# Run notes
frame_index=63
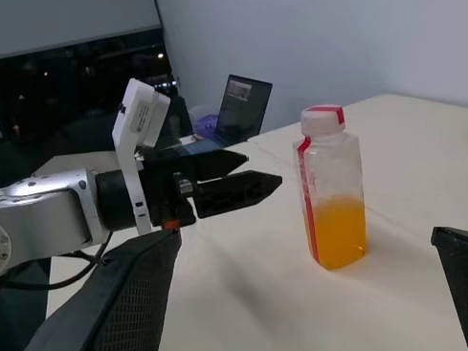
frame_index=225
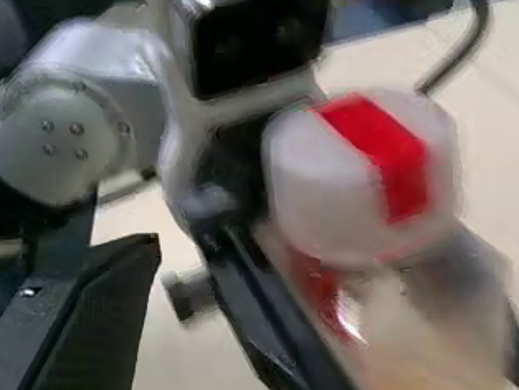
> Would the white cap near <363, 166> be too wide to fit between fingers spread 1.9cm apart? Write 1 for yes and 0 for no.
1
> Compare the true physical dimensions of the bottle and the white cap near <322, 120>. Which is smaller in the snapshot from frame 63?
the white cap
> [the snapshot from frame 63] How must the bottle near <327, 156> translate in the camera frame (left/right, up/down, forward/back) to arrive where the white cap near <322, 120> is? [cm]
0.6cm left; 3.0cm up; 0.6cm back
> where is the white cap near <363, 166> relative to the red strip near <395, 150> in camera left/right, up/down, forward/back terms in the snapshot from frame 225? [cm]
0.7cm left; 0.3cm down; 0.2cm back
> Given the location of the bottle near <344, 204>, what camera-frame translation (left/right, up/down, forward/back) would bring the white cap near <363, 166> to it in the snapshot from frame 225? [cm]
0.3cm left; 0.7cm down; 0.2cm forward
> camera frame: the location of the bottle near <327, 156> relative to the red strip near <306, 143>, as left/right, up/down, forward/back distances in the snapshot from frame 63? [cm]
1.8cm right; 1.2cm down; 0.7cm back
